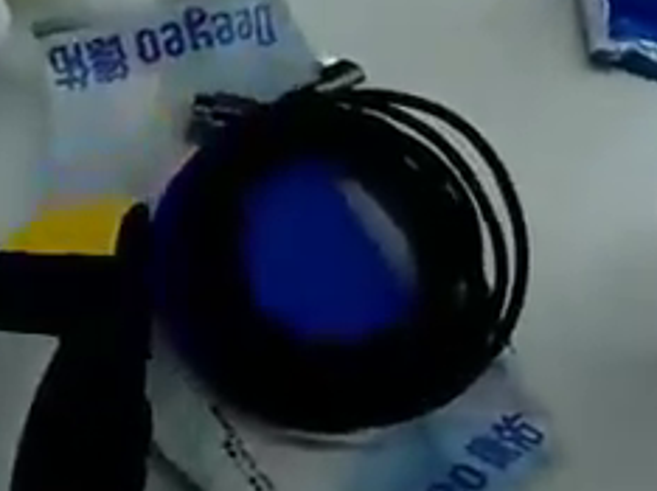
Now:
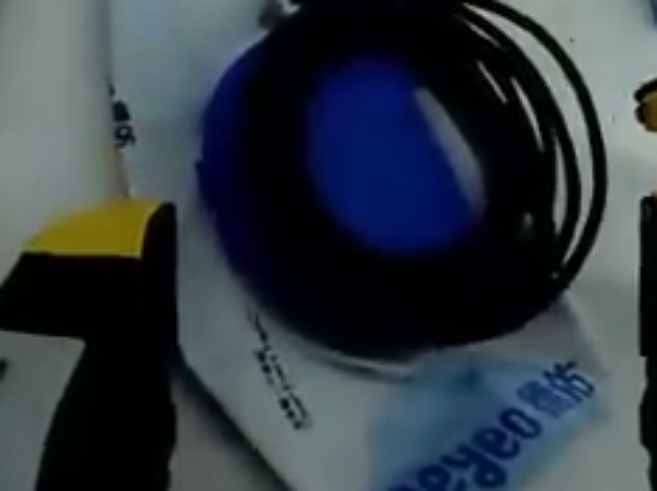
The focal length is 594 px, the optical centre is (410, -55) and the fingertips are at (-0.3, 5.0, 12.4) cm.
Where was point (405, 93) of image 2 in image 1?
[334, 189]
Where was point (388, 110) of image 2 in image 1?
[319, 207]
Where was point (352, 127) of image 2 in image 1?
[286, 228]
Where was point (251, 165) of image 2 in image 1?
[193, 279]
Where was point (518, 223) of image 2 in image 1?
[452, 292]
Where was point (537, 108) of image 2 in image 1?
[461, 188]
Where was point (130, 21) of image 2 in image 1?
[70, 153]
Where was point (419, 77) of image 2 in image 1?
[346, 171]
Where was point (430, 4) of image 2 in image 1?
[349, 105]
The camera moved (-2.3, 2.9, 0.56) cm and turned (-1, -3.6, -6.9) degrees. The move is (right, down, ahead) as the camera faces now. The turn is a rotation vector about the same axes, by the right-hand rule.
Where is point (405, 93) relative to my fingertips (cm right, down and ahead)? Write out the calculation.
Match in image 1: (334, 189)
Lens distortion: too large to triangulate
Estimated depth ≈ 18.3 cm
Right of the camera ≈ -0.1 cm
Down from the camera ≈ 4.7 cm
Offset = (right, down, depth) - fingertips = (-0.1, 4.7, 18.3) - (-0.3, 5.0, 12.4) = (0.2, -0.3, 5.9) cm
Would closing now pinch that exact spot? no
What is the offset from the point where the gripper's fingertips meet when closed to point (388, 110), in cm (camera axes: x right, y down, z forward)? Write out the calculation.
Match in image 1: (319, 207)
Lens distortion: too large to triangulate
Estimated depth ≈ 17.6 cm
Right of the camera = (x - centre x) × depth / focal length = (388 - 410) × 17.6 / 594 = -0.7 cm
Down from the camera = (y - centre y) × depth / focal length = (110 - (-55)) × 17.6 / 594 = 4.9 cm
Offset = (right, down, depth) - fingertips = (-0.7, 4.9, 17.6) - (-0.3, 5.0, 12.4) = (-0.4, -0.1, 5.2) cm
Would closing now pinch that exact spot? no
